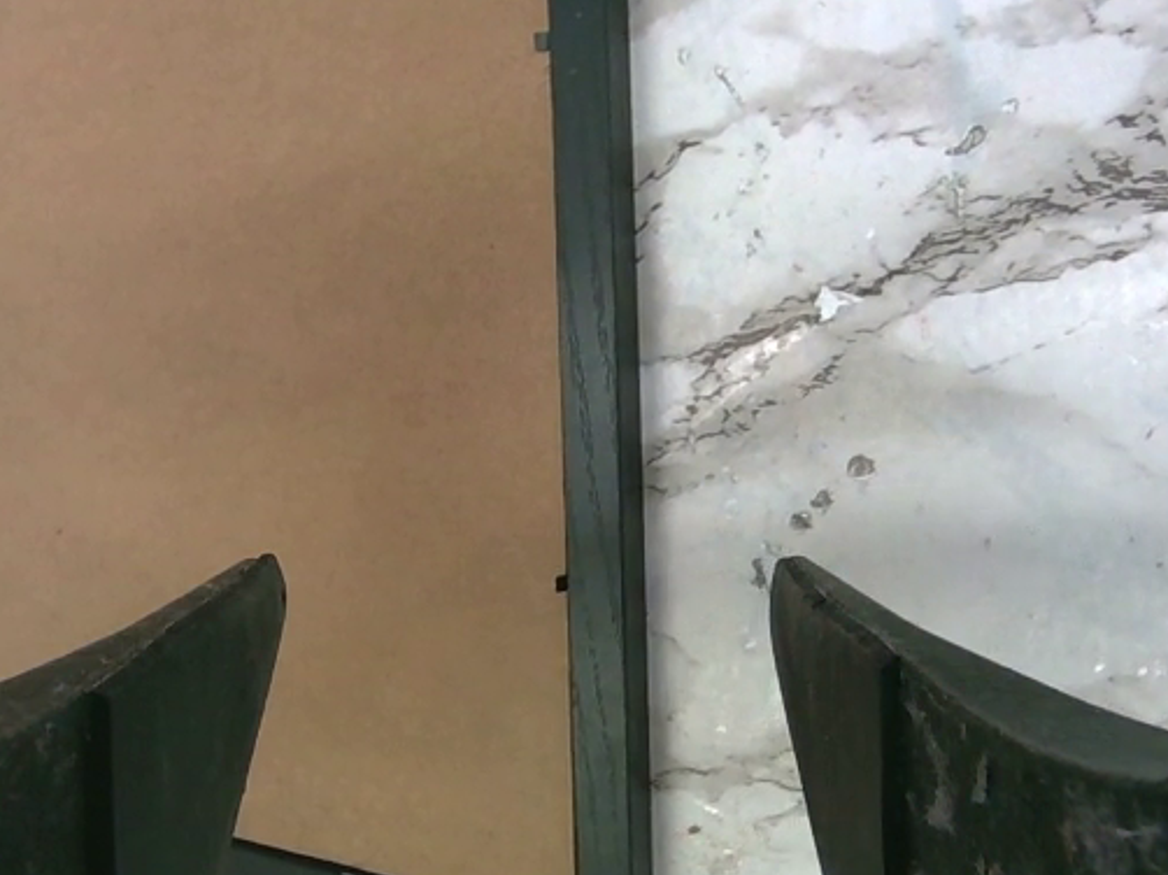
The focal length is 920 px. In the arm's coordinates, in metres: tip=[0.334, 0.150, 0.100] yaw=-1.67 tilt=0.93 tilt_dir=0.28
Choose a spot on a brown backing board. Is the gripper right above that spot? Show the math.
Brown backing board: pixel (180, 175)
Where the gripper would land: (695, 527)
Gap right in the image ≈ -0.157 m
Gap up in the image ≈ 0.104 m
Image right, in the arm's axes = (cos(yaw), sin(yaw)) = (cos(-1.67), sin(-1.67)) = (-0.099, -0.995)
Image up, in the arm's axes = (-sin(yaw), cos(yaw)) = (0.995, -0.099)
Move = gap right × image right + gap up × image up = -0.157 × (-0.099, -0.995) + 0.104 × (0.995, -0.099) = (0.119, 0.146) m
Goal = tip + move = (0.334, 0.150) + (0.119, 0.146) = (0.453, 0.296) m
Length of the move = √(0.119² + 0.146²) = 0.188 m
Lined up (within 0.02 m)? 0.188 ≥ 0.02, so no
